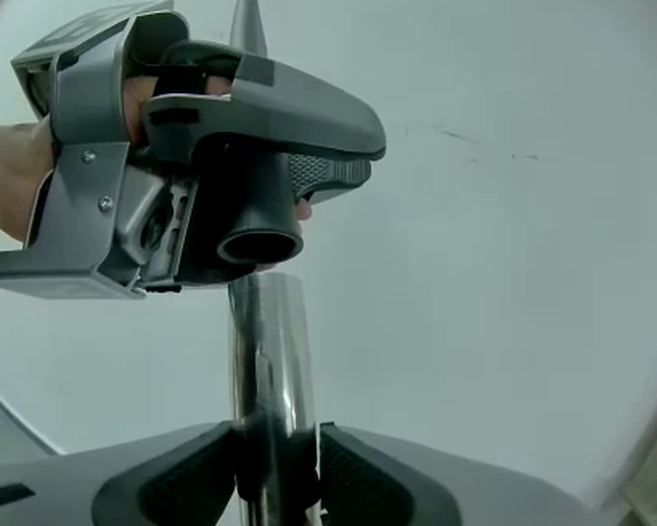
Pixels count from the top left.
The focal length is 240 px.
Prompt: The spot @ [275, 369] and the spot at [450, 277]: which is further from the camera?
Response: the spot at [450, 277]

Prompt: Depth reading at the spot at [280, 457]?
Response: about 63 mm

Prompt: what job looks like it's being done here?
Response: handling a tube with two grippers

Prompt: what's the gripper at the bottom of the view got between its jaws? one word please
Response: tube

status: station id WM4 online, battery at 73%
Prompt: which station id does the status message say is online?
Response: station WM4

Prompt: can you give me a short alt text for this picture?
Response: two grippers at a shiny tube, pale wall behind

